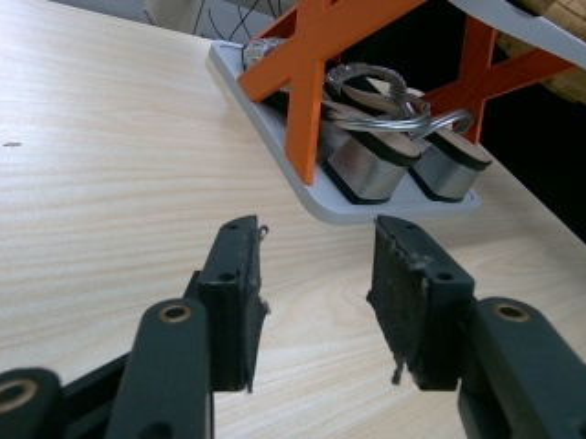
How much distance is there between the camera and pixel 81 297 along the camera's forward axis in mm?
180

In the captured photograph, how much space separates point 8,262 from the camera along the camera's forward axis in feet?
0.576

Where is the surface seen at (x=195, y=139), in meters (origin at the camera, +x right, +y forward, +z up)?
(-0.075, 0.303, 0.061)

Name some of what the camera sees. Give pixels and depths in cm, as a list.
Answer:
- rack (314,55): 29.0 cm

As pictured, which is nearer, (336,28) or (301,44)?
(336,28)

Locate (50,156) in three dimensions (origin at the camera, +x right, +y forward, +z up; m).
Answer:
(-0.142, 0.228, 0.037)

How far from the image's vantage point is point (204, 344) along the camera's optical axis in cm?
6.2

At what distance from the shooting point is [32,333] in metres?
0.160

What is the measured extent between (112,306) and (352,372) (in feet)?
0.428

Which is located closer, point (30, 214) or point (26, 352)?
point (26, 352)

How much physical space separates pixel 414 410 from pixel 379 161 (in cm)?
17.1

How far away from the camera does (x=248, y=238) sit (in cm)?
9.4

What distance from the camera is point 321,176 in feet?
1.077

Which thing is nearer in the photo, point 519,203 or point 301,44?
point 301,44

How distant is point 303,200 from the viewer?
0.307 metres

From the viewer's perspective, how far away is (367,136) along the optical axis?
0.984 feet

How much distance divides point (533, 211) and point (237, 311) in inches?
22.14

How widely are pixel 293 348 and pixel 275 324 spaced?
16 mm
